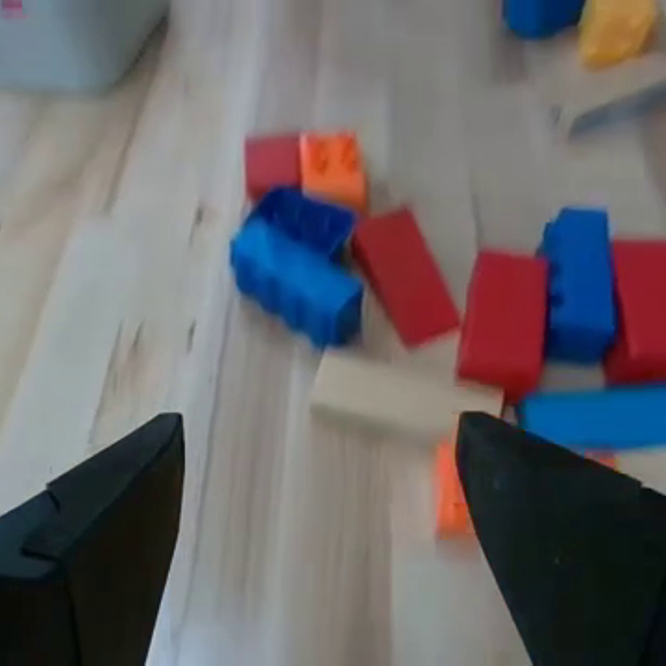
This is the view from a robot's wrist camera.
Would choosing the red block at (x=393, y=256) be an error if the request was for whichever of the red block at (x=393, y=256) and the small red cube-like brick at (x=500, y=361) is further right in the image?
=> yes
If a box is put right beside the small red cube-like brick at (x=500, y=361) on its left-hand side in the picture, is it horizontally closer to the long blue block at (x=635, y=417) than the small red cube-like brick at (x=500, y=361) is?
=> no
If a reach ended at the red block at (x=393, y=256) instead of the long blue block at (x=635, y=417), which way must the arm go to fix it, left or right?
=> right
